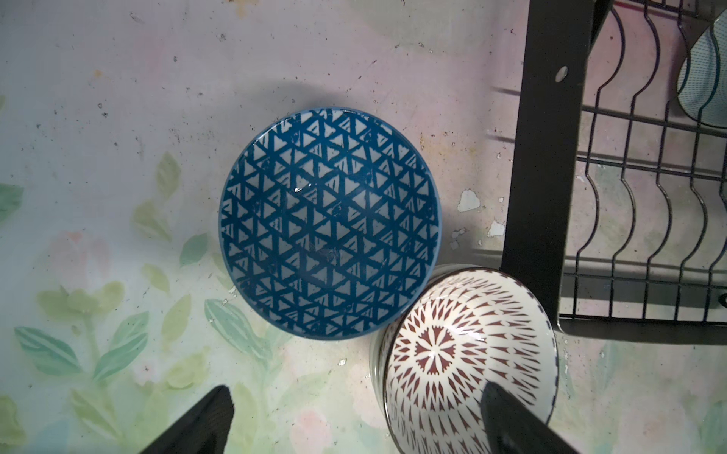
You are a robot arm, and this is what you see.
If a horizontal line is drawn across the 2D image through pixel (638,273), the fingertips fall below it.
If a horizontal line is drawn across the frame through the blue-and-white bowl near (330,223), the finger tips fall below it.
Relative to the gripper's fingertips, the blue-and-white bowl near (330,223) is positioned 1.8 cm left, 1.7 cm up and 10.6 cm forward.
